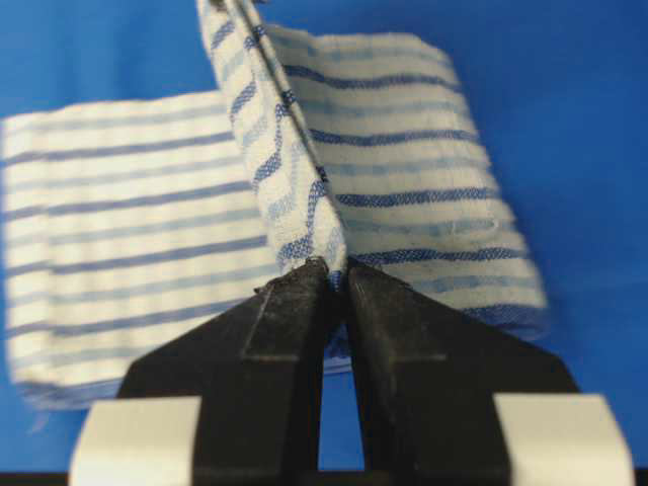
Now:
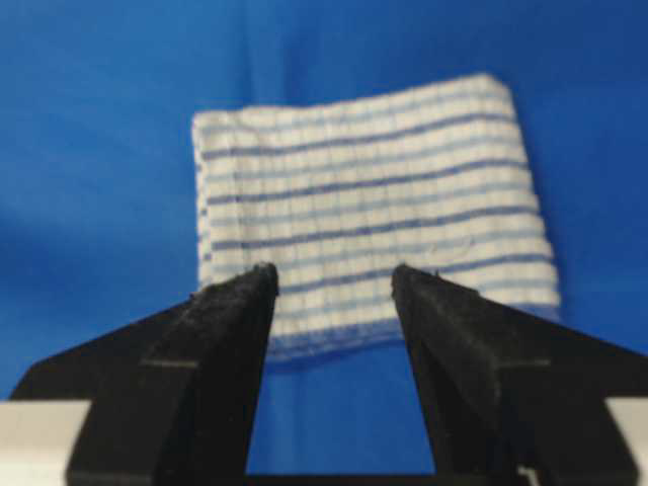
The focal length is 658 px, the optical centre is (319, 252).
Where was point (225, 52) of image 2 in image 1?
[42, 42]
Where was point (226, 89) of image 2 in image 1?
[44, 88]
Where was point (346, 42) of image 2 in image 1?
[188, 17]
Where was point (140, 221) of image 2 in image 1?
out of view
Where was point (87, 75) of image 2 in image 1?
out of view
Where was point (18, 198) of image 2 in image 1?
out of view
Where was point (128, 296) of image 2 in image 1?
out of view
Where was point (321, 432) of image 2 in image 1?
out of view
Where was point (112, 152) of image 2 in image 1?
out of view
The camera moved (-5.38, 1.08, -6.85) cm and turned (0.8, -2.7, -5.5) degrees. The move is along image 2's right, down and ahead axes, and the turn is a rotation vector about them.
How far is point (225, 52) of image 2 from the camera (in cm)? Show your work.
In image 1: (42, 42)
Lens distortion: small
With the camera's turn undone = (42, 42) rotated by (-0.8, 2.7, 5.5) degrees = (99, 32)
Parallax in x = 99 - 225 = -126 px
Pixels from centre = 99 - 319 = -220 px
Depth = (focal length * move right - pixels from centre * move ahead) / parallax = (658 * (-5.38) - (-220) * (-6.85)) / (-126) = (-3540.04 - 1507) / (-126) = -5047.04 / (-126) = 40.1 cm
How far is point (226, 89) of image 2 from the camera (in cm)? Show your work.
In image 1: (44, 88)
Lens distortion: small
With the camera's turn undone = (44, 88) rotated by (-0.8, 2.7, 5.5) degrees = (97, 77)
Parallax in x = 97 - 226 = -129 px
Pixels from centre = 97 - 319 = -222 px
Depth = (focal length * move right - pixels from centre * move ahead) / parallax = (658 * (-5.38) - (-222) * (-6.85)) / (-129) = (-3540.04 - 1520.7) / (-129) = -5060.74 / (-129) = 39.2 cm
